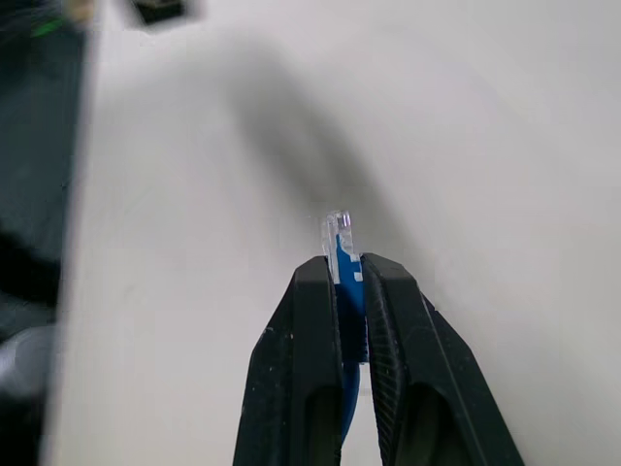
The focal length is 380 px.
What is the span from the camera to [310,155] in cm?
25.4

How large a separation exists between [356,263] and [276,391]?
0.038 m

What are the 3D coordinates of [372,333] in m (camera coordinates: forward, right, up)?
(0.075, 0.013, -0.020)

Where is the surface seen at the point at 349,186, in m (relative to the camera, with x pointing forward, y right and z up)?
(0.232, 0.027, 0.028)

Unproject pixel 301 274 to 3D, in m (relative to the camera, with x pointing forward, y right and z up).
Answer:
(0.082, -0.001, -0.009)

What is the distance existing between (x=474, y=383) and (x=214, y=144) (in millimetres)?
257

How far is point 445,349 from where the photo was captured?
6.4 centimetres

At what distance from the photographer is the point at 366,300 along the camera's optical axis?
0.081 metres

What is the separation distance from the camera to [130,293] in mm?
226

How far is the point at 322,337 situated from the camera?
6.5 centimetres

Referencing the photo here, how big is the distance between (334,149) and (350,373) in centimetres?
18.9

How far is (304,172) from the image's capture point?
0.247m

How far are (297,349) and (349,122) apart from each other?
223 mm

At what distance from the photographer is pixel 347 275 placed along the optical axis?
0.087 meters

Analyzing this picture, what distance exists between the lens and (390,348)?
6.5 centimetres

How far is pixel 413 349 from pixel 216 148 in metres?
0.246

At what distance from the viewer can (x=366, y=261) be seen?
90 millimetres

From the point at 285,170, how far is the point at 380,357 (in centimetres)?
19.5
